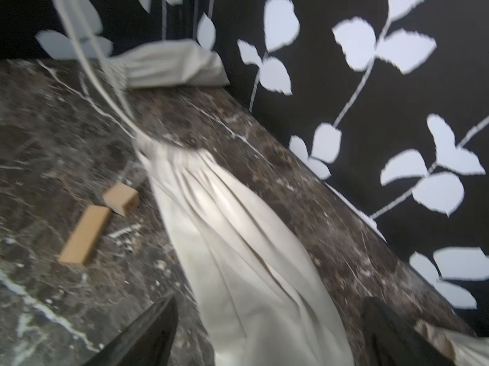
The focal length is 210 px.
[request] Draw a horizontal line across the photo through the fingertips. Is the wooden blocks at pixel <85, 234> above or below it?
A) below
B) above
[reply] B)
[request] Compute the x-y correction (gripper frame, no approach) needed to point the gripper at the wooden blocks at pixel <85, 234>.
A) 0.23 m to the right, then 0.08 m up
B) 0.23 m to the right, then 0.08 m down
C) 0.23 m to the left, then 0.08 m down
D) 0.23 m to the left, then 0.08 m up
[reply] C)
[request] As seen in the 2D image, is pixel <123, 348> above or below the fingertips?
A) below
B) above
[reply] A)
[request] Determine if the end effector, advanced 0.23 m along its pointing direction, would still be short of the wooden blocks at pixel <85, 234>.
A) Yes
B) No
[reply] B)
